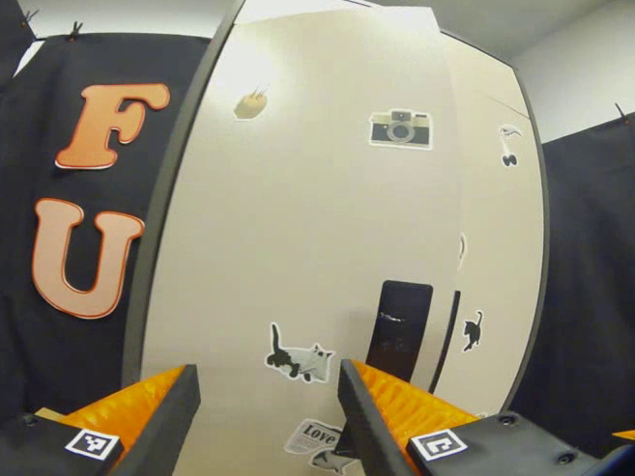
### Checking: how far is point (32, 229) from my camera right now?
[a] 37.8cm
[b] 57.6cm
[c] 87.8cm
[b] 57.6cm

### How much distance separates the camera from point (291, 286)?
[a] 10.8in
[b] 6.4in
[a] 10.8in

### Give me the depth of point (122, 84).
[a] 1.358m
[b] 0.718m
[b] 0.718m

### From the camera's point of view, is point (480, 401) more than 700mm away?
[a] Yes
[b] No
[b] No

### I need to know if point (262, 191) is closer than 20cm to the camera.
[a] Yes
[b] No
[b] No

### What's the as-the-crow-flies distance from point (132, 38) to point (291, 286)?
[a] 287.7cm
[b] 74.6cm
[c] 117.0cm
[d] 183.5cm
[c] 117.0cm

